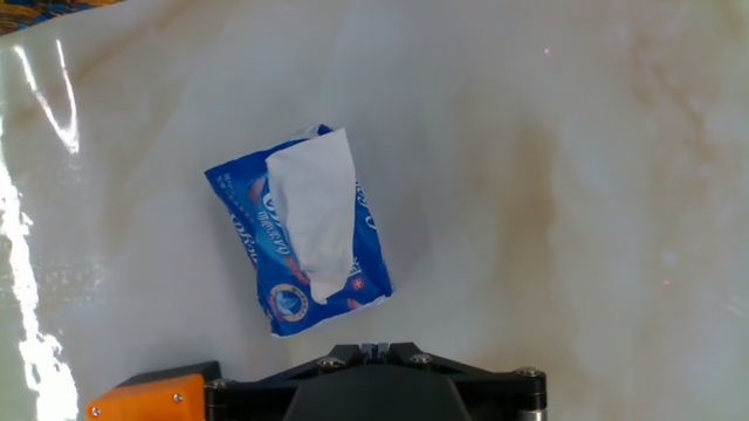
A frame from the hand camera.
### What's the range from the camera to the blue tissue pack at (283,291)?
around 37.5 cm

